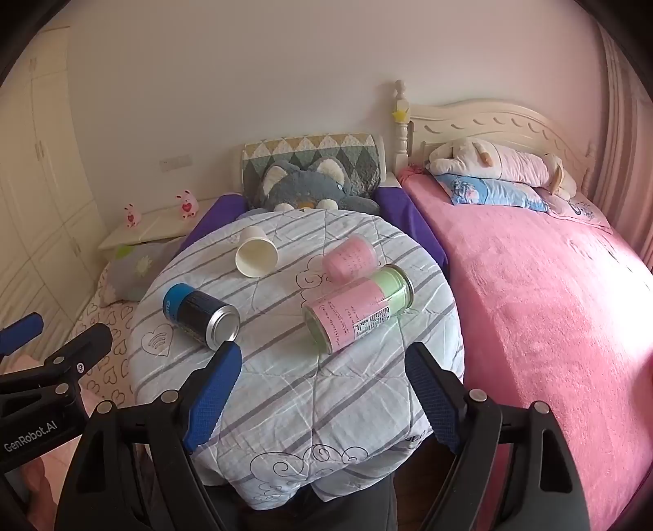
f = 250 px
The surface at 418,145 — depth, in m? 1.158
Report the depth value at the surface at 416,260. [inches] 17.2
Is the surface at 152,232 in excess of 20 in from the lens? Yes.
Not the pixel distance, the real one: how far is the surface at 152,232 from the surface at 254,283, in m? 1.233
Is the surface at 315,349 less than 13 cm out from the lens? No.
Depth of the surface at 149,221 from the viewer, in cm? 136.5
